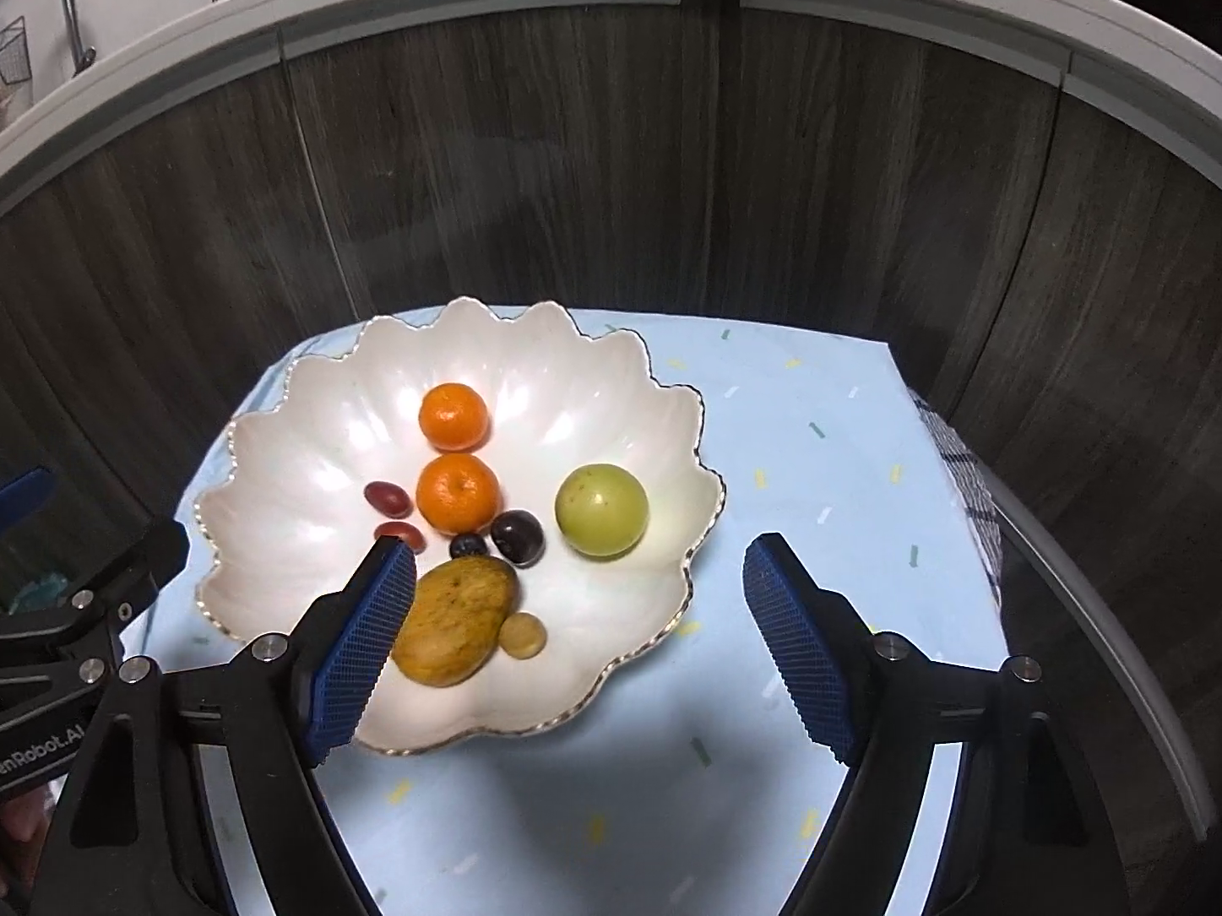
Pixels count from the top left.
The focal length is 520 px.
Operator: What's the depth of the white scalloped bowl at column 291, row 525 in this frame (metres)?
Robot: 0.279 m.
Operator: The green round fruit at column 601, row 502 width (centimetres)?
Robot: 4.7 cm.
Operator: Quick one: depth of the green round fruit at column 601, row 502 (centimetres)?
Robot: 25.1 cm.
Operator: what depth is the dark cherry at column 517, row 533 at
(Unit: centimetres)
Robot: 26.3 cm.
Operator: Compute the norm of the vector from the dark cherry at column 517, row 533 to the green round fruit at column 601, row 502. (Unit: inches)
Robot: 1.9 in.
